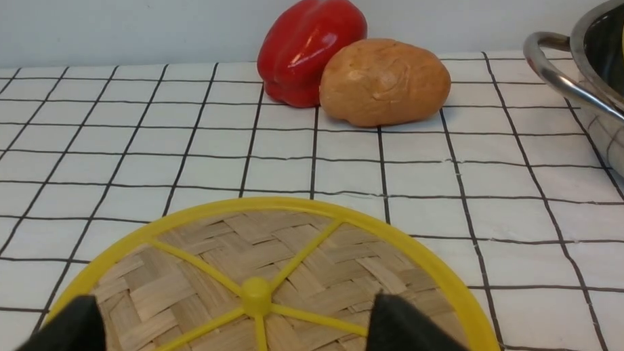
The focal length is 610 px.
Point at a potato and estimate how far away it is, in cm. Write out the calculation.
Location: (382, 79)
Endpoints: (320, 83), (450, 83)
Size in the image = 450 − 320 = 130 px
Actual size ≈ 9.3 cm
Distance from the camera = focal length × actual size ÷ size in the image = 610 × 9.3 ÷ 130 = 43.6 cm
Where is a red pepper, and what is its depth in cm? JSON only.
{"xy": [307, 46], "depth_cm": 45.7}
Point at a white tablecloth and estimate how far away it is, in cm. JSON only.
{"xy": [9, 158], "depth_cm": 46.7}
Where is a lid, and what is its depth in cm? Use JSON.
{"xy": [301, 253], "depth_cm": 31.9}
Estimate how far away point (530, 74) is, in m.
0.52
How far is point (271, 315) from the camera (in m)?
0.28
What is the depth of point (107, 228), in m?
0.39
